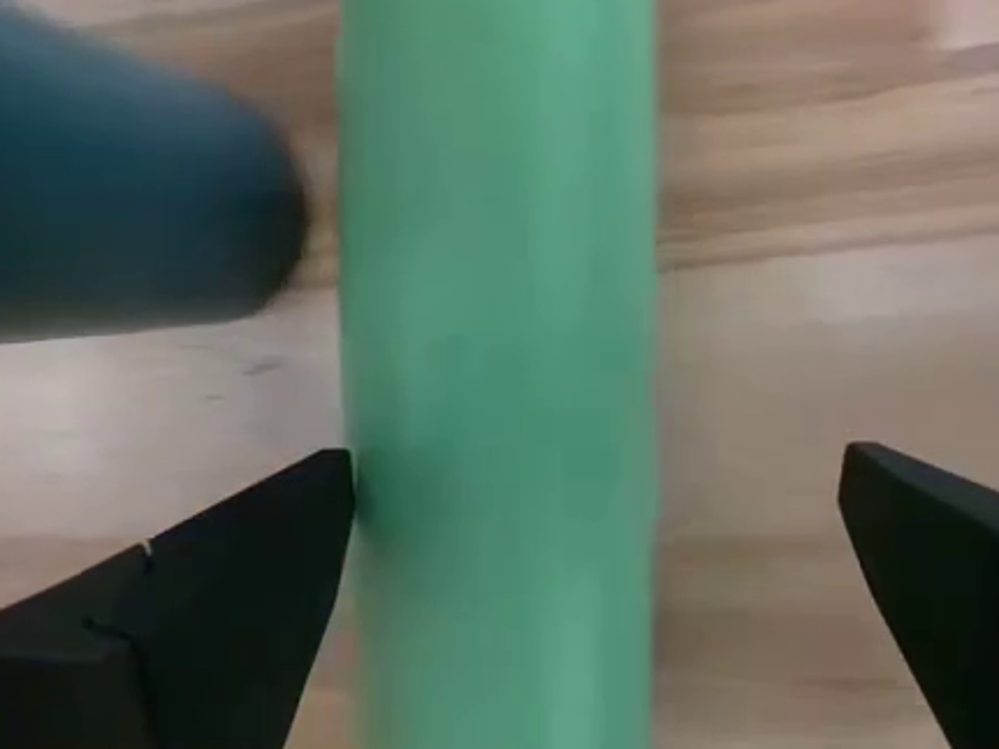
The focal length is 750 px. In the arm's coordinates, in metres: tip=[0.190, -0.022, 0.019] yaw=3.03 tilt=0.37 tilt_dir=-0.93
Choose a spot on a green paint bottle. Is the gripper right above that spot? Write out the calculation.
Green paint bottle: pixel (492, 323)
Where the gripper would land: (616, 467)
Offset right in the picture ≈ -0.015 m
Offset up in the picture ≈ 0.021 m
Picture right, in the arm's axes = (cos(yaw), sin(yaw)) = (cos(3.03), sin(3.03)) = (-0.994, 0.111)
Picture up, in the arm's axes = (-sin(yaw), cos(yaw)) = (-0.111, -0.994)
Move = offset right × picture right + offset up × picture up = -0.015 × (-0.994, 0.111) + 0.021 × (-0.111, -0.994) = (0.013, -0.023) m
Target = tip + move = (0.190, -0.022) + (0.013, -0.023) = (0.203, -0.045) m
Distance to move = √(0.013² + (-0.023)²) = 0.026 m
Lined up (within 0.02 m)? 0.026 ≥ 0.02, so no
